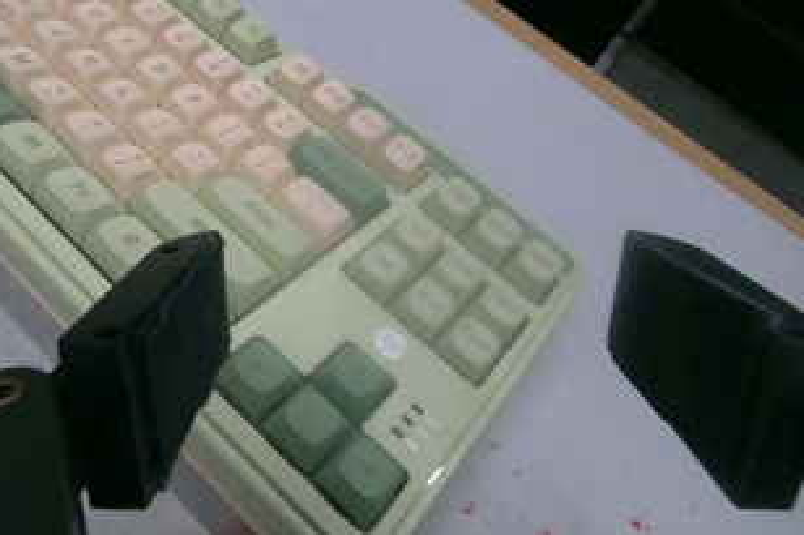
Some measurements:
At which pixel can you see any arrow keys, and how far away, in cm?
x=311, y=413, 14.7 cm
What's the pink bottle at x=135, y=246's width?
I don't see any pink bottle in this image.
